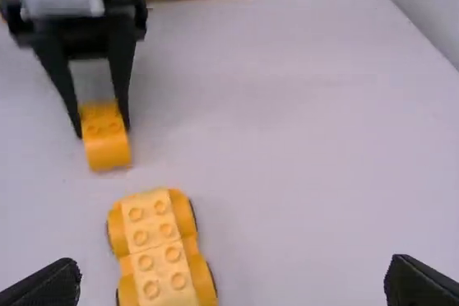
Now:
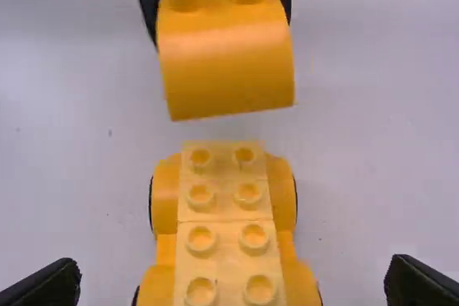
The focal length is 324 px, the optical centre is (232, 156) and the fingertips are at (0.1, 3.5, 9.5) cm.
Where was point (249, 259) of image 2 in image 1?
[171, 266]
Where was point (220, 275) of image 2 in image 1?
[158, 277]
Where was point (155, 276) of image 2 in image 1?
[125, 282]
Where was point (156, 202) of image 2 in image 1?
[113, 237]
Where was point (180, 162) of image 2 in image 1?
[122, 215]
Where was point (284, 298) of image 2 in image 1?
[190, 281]
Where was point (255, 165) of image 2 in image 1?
[166, 210]
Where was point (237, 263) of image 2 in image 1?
[165, 269]
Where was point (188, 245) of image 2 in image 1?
[139, 266]
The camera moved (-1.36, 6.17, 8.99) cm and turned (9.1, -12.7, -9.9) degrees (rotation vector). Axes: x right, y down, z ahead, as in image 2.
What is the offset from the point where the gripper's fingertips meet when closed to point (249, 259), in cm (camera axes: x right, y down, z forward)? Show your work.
Same point in image 1: (171, 266)
Lens distortion: small
Corrected for the turn = (171, 266) rotated by (-9.1, 12.7, 9.9) degrees = (218, 317)
Parallax in y = 317 - 259 = 58 px
Pixels from centre = 317 - 156 = 161 px
Depth = (focal length · move down - pixels from centre · move ahead) / parallax = (324 · 6.17 - 161 · 8.99) / 58 = (1999.08 - 1447.39) / 58 = 551.69 / 58 = 9.5 cm
Right of the camera = (x - centre x) · depth / focal length = (249 - 232) · 9.5 / 324 = 0.5 cm
Down from the camera = (y - centre y) · depth / focal length = (259 - 156) · 9.5 / 324 = 3.0 cm
From the fingertips = (right, down, depth) - fingertips = (0.5, 3.0, 9.5) - (0.1, 3.5, 9.5) = (0.4, -0.5, 0.0) cm
Would closing now pinch that exact spot? yes
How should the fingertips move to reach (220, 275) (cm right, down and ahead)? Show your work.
Same point in image 1: (158, 277)
Lens distortion: small
Corrected for the turn = (158, 277) rotated by (-9.1, 12.7, 9.9) degrees = (203, 325)
Parallax in y = 325 - 275 = 50 px
Pixels from centre = 325 - 156 = 169 px
Depth = (focal length · move down - pixels from centre · move ahead) / parallax = (324 · 6.17 - 169 · 8.99) / 50 = (1999.08 - 1519.31) / 50 = 479.77 / 50 = 9.6 cm
Right of the camera = (x - centre x) · depth / focal length = (220 - 232) · 9.6 / 324 = -0.4 cm
Down from the camera = (y - centre y) · depth / focal length = (275 - 156) · 9.6 / 324 = 3.5 cm
From the fingertips = (right, down, depth) - fingertips = (-0.4, 3.5, 9.6) - (0.1, 3.5, 9.5) = (-0.5, 0.0, 0.1) cm
Would closing now pinch that exact spot? yes
